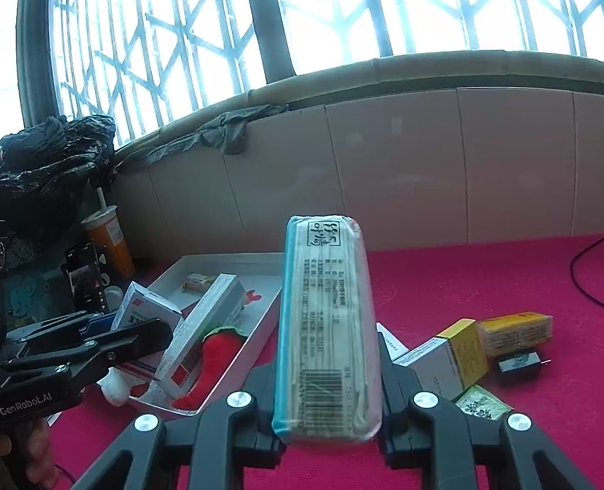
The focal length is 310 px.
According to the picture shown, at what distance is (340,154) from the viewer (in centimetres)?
47.2

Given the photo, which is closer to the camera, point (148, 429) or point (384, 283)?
point (148, 429)

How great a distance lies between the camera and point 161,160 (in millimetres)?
579

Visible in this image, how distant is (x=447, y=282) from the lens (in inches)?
15.46

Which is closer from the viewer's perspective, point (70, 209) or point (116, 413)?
point (116, 413)

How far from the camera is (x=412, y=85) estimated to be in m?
0.42

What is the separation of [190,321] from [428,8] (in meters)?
0.73

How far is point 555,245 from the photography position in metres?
0.38

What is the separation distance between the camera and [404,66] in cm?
40.7

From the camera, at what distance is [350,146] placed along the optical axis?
0.46m

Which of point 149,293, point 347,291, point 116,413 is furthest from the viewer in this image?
point 116,413

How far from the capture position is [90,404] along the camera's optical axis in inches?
12.53

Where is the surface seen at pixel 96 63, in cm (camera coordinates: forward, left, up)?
(77.2, 71.9, 62.2)

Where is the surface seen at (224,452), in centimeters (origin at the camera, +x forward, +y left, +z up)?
(5.9, 1.9, -4.7)

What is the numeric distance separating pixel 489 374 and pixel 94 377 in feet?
1.02

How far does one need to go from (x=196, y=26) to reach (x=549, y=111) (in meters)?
0.81

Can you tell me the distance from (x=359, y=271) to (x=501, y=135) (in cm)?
42.7

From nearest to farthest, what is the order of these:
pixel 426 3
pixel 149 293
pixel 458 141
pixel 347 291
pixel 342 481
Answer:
pixel 347 291
pixel 149 293
pixel 342 481
pixel 458 141
pixel 426 3

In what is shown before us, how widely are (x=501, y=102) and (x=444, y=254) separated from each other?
0.836 ft

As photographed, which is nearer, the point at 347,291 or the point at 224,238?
the point at 347,291

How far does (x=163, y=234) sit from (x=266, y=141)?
338 mm

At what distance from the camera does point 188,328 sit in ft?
1.12

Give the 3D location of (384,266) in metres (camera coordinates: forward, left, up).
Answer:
(0.474, -0.126, -0.033)
